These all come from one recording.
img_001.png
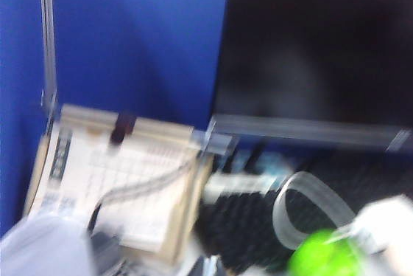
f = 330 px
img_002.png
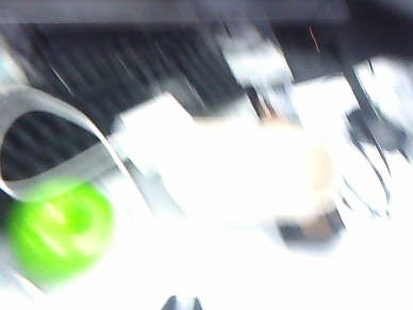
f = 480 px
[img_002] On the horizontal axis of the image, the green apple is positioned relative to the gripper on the left.
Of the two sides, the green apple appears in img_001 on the right.
